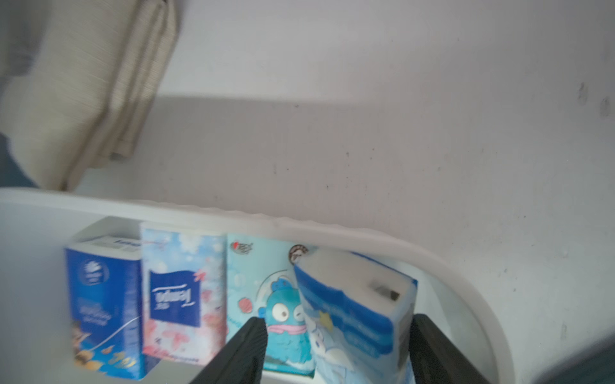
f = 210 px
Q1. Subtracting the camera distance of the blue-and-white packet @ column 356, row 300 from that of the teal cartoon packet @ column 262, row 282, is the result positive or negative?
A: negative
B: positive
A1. B

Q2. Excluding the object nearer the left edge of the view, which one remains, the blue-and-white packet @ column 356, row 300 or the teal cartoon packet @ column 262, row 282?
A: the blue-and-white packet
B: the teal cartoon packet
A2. A

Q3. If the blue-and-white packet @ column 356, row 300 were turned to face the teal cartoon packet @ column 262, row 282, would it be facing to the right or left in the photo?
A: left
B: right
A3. A

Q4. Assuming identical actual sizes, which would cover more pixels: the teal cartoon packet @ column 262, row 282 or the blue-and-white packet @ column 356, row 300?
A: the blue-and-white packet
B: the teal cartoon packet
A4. A

